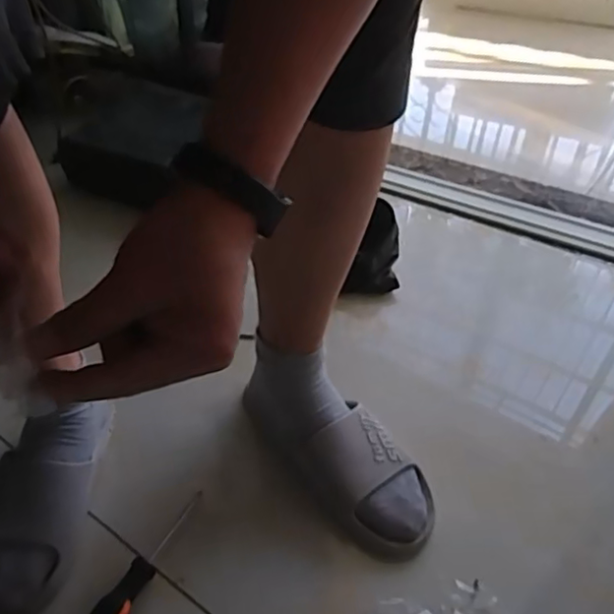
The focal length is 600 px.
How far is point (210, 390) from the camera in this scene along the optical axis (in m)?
0.748

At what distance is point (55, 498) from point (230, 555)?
188 millimetres

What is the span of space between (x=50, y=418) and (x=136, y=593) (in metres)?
0.194

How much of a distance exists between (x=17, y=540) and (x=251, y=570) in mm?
233

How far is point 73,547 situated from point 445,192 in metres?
0.946

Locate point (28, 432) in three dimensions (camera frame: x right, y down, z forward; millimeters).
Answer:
(-296, 133, 597)

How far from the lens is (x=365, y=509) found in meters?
0.605

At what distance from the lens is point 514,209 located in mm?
1180

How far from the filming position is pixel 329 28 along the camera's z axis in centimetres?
32.0

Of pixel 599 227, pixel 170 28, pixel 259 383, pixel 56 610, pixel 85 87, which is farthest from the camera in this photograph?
pixel 170 28

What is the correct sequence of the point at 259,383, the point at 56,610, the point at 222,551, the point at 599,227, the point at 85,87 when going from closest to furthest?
the point at 56,610, the point at 222,551, the point at 259,383, the point at 599,227, the point at 85,87

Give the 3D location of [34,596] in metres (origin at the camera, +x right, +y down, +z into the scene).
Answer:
(-0.252, 0.269, 0.516)

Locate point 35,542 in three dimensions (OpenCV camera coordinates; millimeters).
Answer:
(-264, 230, 545)

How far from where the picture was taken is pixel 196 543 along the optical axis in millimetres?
601

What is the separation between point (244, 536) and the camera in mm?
621

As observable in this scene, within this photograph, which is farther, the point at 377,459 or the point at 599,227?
the point at 599,227

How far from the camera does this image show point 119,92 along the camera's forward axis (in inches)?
50.30

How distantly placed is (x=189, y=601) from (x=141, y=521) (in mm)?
102

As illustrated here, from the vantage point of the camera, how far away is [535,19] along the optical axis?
6.979ft

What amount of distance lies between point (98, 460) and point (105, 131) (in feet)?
2.688

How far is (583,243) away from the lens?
1.132m

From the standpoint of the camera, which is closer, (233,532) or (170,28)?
(233,532)

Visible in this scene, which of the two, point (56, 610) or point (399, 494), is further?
point (399, 494)
